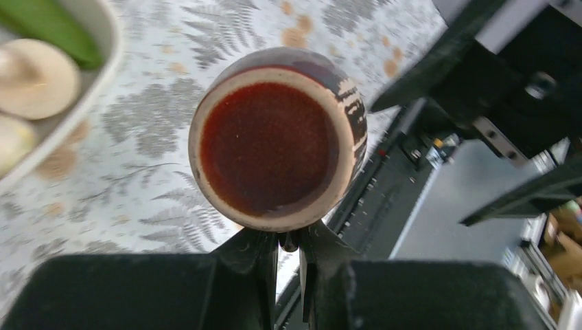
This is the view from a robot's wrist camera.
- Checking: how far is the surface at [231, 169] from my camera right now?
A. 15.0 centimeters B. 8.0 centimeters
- B. 8.0 centimeters
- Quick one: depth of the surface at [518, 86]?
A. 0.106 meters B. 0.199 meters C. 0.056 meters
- B. 0.199 meters
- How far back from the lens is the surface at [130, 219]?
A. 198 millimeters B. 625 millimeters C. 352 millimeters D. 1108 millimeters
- C. 352 millimeters
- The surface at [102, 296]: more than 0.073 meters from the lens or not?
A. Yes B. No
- B. No
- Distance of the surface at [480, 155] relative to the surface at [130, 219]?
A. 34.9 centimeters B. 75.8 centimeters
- B. 75.8 centimeters
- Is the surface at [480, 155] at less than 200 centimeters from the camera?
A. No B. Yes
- B. Yes
